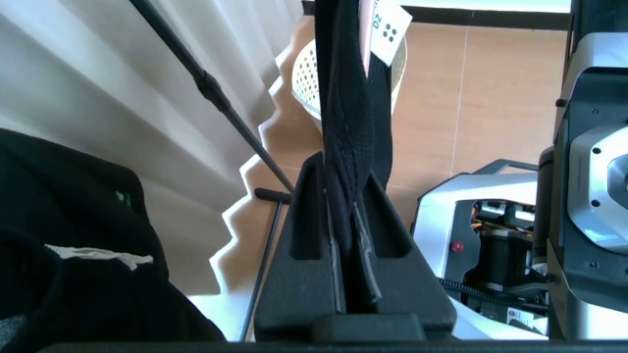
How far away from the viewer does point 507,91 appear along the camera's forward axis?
134.4 cm

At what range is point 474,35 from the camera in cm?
146.6

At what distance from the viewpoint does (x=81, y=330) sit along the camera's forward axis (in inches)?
12.16

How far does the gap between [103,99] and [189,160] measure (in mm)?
313

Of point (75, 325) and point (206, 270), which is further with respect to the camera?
point (206, 270)

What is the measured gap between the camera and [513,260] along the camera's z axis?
0.899 meters

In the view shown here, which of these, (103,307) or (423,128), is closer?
(103,307)

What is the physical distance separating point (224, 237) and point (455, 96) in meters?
1.161

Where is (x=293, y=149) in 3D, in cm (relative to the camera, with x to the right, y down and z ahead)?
(-7.4, -12.4, 141.3)

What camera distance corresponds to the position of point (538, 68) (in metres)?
1.346

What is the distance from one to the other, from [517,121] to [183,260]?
1.396 meters

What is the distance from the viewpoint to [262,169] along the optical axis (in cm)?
140.4

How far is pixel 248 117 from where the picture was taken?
115.3 cm

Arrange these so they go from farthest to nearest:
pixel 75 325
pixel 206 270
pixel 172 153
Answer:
pixel 206 270 > pixel 172 153 > pixel 75 325

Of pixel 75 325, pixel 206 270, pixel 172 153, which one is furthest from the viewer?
pixel 206 270

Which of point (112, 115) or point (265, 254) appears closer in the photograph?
point (112, 115)

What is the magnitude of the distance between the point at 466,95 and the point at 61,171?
144.1 cm

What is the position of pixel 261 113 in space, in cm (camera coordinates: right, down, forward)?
(-18.6, -24.5, 120.9)

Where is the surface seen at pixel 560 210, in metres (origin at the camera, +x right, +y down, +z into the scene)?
(0.286, 0.038, 0.356)

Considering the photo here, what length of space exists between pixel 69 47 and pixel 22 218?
368 mm

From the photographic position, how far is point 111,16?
0.605m

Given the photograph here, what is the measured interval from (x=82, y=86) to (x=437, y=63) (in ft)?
4.535

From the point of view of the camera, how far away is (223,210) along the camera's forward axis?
1200 millimetres
